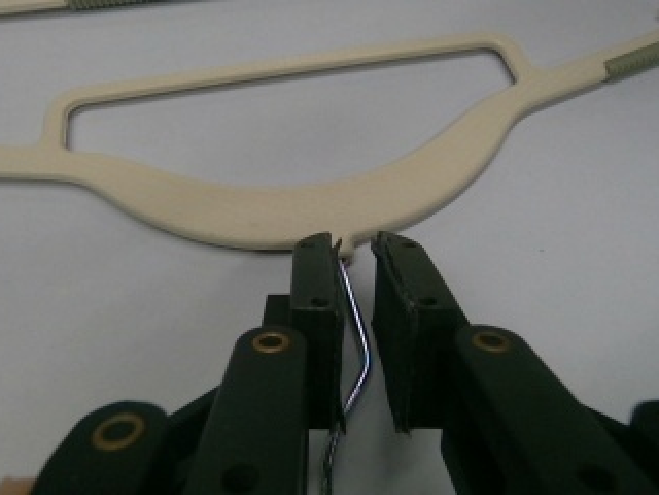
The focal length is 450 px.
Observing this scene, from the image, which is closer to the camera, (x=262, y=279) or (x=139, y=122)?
(x=262, y=279)

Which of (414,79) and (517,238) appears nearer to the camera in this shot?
(517,238)

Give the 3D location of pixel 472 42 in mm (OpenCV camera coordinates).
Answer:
(49, -70, 155)

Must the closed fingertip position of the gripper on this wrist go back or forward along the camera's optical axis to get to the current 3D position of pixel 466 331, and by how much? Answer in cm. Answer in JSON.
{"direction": "back", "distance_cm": 4.4}

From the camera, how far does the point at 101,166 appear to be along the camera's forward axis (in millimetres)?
126

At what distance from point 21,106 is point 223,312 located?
3.93 inches

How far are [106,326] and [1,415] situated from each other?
0.03 m

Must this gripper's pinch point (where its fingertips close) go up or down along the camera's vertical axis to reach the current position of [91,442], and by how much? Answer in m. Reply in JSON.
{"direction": "down", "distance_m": 0.016}

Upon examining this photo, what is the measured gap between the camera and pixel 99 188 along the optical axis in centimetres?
12.2

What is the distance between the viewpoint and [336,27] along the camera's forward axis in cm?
16.0

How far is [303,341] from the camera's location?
68 mm

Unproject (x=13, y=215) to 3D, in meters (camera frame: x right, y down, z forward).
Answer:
(-0.088, -0.009, 0.120)

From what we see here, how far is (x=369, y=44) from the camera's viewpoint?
0.16 m

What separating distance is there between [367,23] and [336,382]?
0.13 meters

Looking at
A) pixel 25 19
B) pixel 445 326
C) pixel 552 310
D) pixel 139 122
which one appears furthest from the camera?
pixel 25 19

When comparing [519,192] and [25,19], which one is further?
[25,19]

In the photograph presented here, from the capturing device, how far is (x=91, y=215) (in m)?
0.12

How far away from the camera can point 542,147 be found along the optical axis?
13.7 centimetres

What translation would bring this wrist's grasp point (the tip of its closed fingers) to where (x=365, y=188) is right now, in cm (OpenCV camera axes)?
(0.6, -2.4, 1.2)

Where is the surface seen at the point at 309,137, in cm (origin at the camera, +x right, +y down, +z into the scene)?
(-0.6, -3.4, 13.6)

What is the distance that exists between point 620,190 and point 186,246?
4.82 inches

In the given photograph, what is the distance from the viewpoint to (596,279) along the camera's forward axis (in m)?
0.12

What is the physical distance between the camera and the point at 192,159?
131 mm

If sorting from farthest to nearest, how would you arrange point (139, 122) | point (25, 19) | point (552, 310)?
point (25, 19)
point (139, 122)
point (552, 310)

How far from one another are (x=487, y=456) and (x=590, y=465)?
0.054ft

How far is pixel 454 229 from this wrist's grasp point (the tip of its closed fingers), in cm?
3.3

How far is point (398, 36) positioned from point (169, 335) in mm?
126
